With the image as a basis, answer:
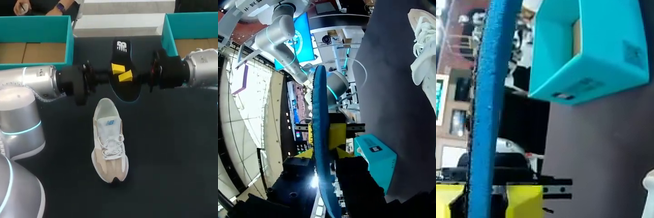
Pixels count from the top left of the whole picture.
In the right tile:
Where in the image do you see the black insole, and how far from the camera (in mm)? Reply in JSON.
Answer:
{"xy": [497, 67], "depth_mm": 64}

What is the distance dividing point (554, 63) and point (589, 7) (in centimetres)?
36.6

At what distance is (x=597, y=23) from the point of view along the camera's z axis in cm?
34.2

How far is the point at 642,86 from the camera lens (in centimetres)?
38.4

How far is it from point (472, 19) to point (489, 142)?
182.06 inches

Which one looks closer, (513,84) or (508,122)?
(508,122)

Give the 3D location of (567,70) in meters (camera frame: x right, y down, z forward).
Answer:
(0.043, -0.070, 0.393)

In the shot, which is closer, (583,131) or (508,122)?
(583,131)

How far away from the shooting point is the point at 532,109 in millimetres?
1897

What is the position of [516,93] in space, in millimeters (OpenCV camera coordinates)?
(-244, -134, 1877)

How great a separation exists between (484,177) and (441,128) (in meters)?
7.369

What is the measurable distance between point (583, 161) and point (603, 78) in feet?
0.814

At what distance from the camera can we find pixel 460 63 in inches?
257.63

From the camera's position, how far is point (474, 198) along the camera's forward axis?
5.9 centimetres

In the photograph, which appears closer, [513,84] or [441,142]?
[513,84]

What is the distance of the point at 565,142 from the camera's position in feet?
2.296

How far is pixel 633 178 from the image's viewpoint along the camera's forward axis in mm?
357

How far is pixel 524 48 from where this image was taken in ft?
15.633
